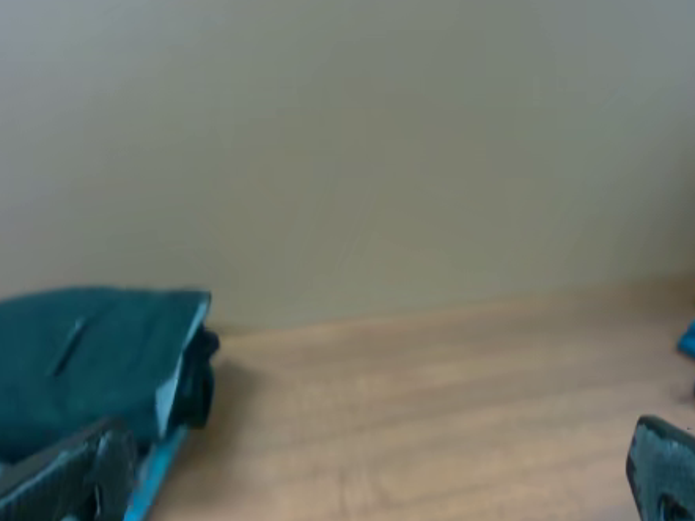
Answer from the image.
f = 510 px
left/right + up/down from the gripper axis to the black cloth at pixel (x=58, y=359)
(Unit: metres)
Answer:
0.277 metres left and 0.190 metres down.
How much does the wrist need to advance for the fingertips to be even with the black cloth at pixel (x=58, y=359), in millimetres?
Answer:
276 millimetres.
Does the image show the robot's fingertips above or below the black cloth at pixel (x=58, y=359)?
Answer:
Below.
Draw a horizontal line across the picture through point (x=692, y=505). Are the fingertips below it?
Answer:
No.
